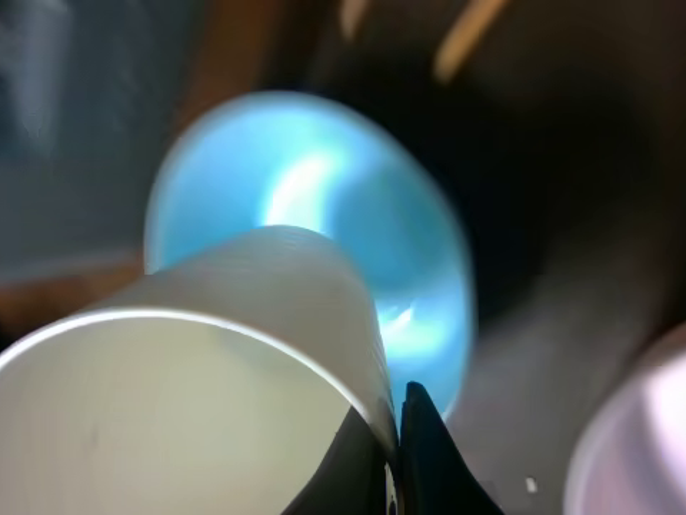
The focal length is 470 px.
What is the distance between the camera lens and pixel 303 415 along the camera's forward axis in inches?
5.21

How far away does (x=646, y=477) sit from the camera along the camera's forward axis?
5.71 inches

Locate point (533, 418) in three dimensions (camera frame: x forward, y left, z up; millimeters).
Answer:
(162, -69, -58)

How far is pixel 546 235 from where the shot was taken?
0.146 m

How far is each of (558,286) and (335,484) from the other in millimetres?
115

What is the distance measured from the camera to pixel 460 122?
15.2cm

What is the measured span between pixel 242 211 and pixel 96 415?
9.0 cm

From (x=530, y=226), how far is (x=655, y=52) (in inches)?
2.36

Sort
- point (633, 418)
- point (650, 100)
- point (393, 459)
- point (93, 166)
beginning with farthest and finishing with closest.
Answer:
1. point (93, 166)
2. point (633, 418)
3. point (650, 100)
4. point (393, 459)

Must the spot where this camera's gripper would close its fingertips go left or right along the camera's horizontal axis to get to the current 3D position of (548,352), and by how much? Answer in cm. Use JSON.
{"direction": "right", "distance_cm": 6.3}

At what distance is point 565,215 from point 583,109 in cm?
3.2

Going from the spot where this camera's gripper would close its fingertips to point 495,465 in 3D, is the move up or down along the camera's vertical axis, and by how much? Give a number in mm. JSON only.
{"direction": "down", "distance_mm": 46}

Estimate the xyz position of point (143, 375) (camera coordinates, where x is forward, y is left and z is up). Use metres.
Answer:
(0.119, 0.049, -0.029)

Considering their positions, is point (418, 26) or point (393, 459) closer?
point (393, 459)

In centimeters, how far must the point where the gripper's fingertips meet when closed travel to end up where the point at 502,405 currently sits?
9.1

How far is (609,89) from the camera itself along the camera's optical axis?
129 millimetres

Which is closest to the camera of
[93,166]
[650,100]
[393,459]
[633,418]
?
[393,459]

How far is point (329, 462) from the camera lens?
0.067m

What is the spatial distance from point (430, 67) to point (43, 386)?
5.43 inches

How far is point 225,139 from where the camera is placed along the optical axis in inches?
6.31

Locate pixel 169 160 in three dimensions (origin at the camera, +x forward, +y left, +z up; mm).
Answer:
(225, 81, 45)

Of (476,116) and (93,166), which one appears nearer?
(476,116)

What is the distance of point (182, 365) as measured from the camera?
12.6cm

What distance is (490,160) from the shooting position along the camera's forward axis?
0.491 ft

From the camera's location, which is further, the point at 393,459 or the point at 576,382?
the point at 576,382

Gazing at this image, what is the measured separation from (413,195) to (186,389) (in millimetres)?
94

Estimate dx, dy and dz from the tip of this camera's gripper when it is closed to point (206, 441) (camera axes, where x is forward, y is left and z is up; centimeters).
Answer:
(3.1, 4.4, -1.4)
